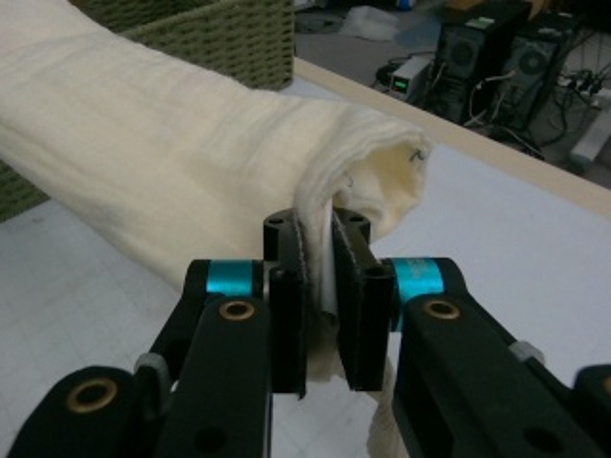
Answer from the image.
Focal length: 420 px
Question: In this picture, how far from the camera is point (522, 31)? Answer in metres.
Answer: 1.500 m

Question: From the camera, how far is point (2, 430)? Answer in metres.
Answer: 0.226 m

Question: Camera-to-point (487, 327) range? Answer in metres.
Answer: 0.066 m

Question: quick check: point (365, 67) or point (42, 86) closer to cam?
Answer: Point (42, 86)

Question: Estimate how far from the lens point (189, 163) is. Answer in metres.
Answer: 0.127 m

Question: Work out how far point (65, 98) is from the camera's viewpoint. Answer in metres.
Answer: 0.144 m

